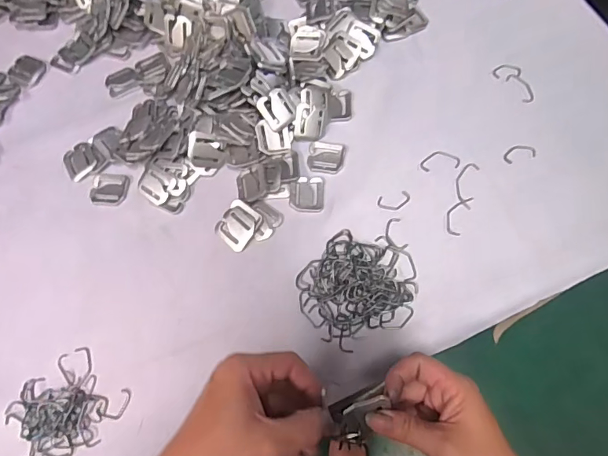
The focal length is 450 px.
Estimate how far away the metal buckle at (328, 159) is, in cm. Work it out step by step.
Edge pixels: (308, 155), (343, 160)
Physical size ≈ 3.9 cm
Size in pixels = √((343 − 308)² + (160 − 155)²) = 35 px
Distance from the camera = focal length × physical size ÷ size in pixels = 450 × 3.9 ÷ 35 = 50.1 cm
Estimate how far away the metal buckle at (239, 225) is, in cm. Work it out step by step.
Edge pixels: (251, 208), (225, 243)
Physical size ≈ 4.5 cm
Size in pixels = √((251 − 225)² + (243 − 208)²) = 44 px
Distance from the camera = focal length × physical size ÷ size in pixels = 450 × 4.5 ÷ 44 = 46.0 cm
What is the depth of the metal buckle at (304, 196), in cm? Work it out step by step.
Edge pixels: (289, 194), (324, 194)
Physical size ≈ 3.7 cm
Size in pixels = 324 − 289 = 35 px
Distance from the camera = focal length × physical size ÷ size in pixels = 450 × 3.7 ÷ 35 = 47.6 cm
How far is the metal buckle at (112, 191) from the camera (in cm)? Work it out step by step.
Edge pixels: (90, 189), (128, 189)
Physical size ≈ 4.1 cm
Size in pixels = 128 − 90 = 38 px
Distance from the camera = focal length × physical size ÷ size in pixels = 450 × 4.1 ÷ 38 = 48.6 cm
